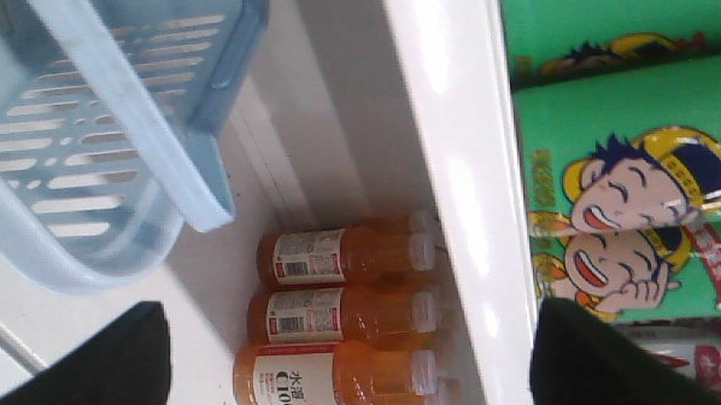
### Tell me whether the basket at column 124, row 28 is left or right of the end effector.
left

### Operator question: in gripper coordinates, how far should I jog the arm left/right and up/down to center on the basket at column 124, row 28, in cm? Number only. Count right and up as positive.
(-14.1, 2.9)

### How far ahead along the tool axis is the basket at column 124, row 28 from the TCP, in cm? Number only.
29.2

